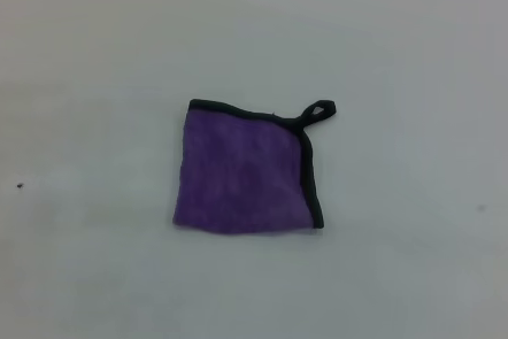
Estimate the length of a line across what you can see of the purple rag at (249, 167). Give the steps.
Real span ≈ 10.6 cm
Endpoints: (182, 166), (312, 168)
Span in the image = √((312 − 182)² + (168 − 166)²) = 130 px
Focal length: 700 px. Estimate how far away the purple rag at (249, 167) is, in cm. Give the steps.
Distance = focal length × real span / span in the image = 700 × 10.6 / 130 = 57.1 cm
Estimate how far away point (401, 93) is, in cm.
61.8
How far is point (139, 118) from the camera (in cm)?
60.3
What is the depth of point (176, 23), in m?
0.661
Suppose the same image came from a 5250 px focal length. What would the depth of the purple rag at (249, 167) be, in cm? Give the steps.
Distance = focal length × real span / span in the image = 5250 × 10.6 / 130 = 428.1 cm
